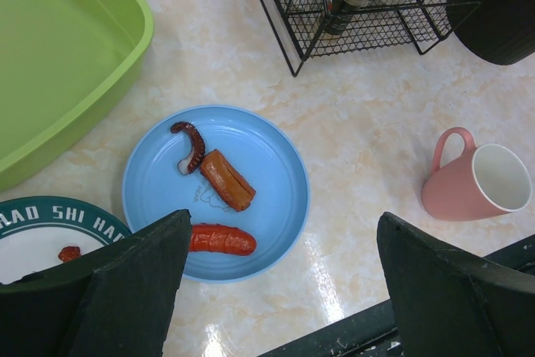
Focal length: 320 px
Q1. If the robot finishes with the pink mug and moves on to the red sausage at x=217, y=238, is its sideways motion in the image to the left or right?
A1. Left.

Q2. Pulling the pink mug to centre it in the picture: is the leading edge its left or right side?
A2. Left.

